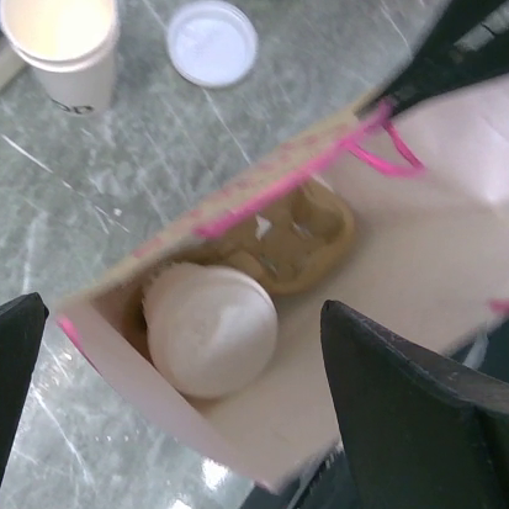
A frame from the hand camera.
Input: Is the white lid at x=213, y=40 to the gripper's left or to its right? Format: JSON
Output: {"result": "right"}
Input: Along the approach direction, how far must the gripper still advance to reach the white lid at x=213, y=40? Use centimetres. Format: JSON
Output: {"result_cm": 40.6}
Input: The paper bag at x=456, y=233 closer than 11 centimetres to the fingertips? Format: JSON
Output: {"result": false}
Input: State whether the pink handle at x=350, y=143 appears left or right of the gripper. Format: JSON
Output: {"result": "right"}
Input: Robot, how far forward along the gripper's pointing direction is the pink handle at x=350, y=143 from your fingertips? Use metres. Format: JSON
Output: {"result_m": 0.080}
